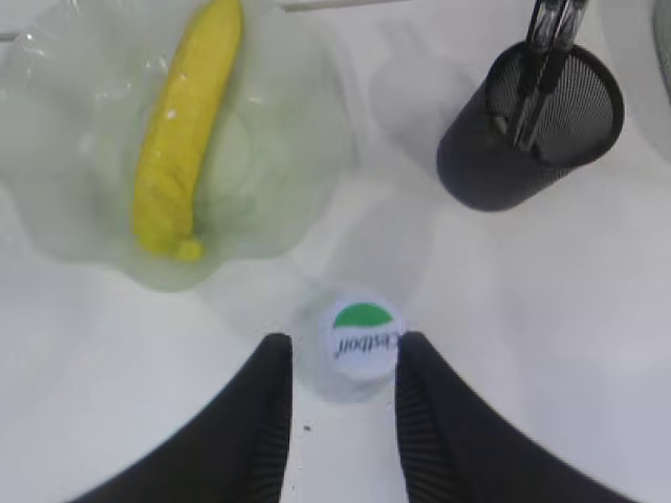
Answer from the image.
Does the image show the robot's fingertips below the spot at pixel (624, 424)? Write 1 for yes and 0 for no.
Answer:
0.
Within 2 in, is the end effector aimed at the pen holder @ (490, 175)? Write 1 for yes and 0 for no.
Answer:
0
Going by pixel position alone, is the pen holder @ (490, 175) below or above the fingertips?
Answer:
In the shot, the pen holder @ (490, 175) is above the fingertips.
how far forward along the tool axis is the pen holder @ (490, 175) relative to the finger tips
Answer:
223 mm or so.
